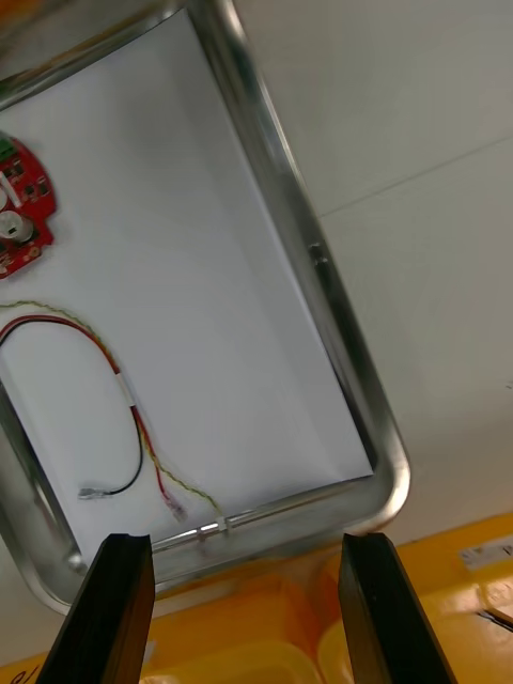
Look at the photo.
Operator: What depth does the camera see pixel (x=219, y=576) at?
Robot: 10.3 in
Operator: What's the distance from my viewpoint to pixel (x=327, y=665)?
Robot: 8.7 in
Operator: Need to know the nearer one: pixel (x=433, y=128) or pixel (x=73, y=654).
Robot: pixel (x=73, y=654)
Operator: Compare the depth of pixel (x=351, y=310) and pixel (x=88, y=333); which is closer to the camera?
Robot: pixel (x=351, y=310)
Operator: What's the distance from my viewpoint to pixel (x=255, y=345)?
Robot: 10.5 in
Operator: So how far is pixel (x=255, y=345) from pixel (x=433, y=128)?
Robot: 6.5 in
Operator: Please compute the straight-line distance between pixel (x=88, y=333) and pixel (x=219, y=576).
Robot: 6.9 in
